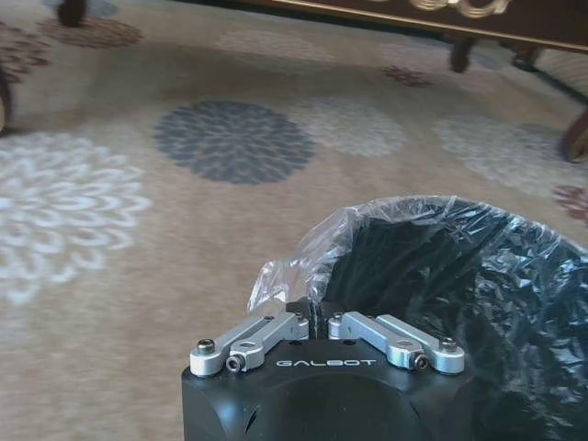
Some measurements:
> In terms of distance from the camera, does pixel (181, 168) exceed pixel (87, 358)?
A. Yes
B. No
A.
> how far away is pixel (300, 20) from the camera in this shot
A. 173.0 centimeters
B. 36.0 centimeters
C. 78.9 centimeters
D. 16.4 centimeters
A.
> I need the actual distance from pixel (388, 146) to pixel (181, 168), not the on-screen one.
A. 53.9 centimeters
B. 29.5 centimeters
A.
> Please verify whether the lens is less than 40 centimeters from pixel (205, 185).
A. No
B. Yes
A.
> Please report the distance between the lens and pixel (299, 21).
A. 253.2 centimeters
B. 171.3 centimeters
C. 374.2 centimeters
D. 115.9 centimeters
B.
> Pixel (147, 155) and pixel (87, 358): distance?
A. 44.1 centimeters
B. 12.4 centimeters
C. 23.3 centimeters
A.
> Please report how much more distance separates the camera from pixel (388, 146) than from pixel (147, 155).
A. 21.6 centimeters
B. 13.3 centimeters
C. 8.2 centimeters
A.
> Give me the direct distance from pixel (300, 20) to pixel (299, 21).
2.2 centimeters
